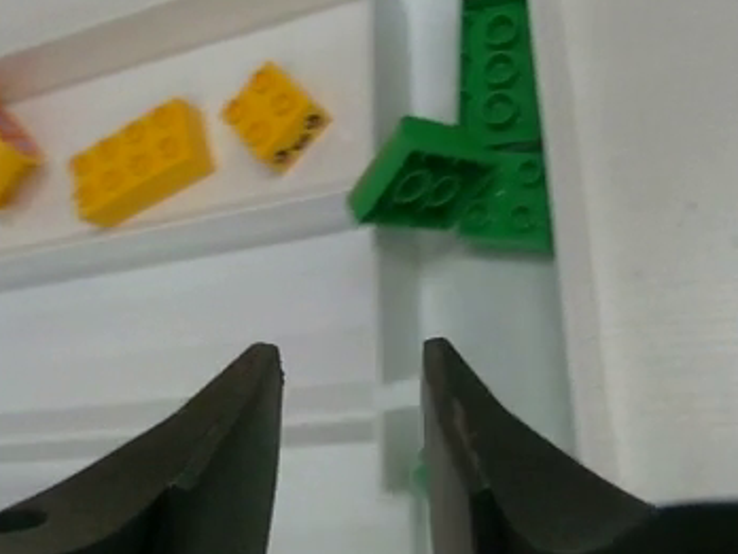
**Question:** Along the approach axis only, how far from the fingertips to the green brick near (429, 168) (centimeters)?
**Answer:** The green brick near (429, 168) is 11.2 centimeters ahead.

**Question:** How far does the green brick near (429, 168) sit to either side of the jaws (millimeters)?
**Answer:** 22 millimeters to the right or so.

